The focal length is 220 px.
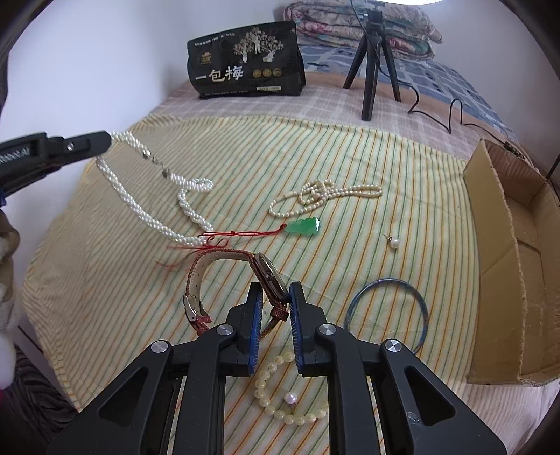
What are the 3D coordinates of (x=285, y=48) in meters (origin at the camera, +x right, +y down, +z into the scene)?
(0.016, -0.324, 0.276)

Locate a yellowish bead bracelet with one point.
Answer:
(270, 392)

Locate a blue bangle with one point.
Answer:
[422,308]

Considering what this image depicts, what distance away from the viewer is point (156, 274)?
7.14 inches

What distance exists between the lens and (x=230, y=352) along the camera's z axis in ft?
0.22

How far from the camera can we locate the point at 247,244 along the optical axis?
0.18 m

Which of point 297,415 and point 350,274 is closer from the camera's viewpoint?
point 297,415

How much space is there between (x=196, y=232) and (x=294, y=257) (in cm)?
9.7

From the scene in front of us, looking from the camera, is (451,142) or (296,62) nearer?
(451,142)

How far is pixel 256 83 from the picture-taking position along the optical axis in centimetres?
33.5

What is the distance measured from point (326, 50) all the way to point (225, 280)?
967 millimetres

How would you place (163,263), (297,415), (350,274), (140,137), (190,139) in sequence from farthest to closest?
(140,137) > (190,139) > (163,263) > (350,274) > (297,415)

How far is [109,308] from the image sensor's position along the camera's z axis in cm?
16.6

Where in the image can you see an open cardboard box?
(508, 262)

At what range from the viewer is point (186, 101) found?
1.322 ft

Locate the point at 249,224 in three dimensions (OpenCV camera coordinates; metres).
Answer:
(-0.024, -0.008, 0.197)

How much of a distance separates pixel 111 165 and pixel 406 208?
45.9 centimetres

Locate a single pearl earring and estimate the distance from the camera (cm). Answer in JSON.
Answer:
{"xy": [394, 242], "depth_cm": 16.3}

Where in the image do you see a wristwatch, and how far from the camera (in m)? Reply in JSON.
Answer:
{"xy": [270, 277], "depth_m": 0.107}

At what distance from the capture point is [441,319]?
0.411 feet

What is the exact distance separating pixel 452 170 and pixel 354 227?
18.2cm

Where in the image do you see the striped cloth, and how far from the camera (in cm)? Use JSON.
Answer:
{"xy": [350, 157], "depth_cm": 22.7}

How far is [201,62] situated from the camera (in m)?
0.32
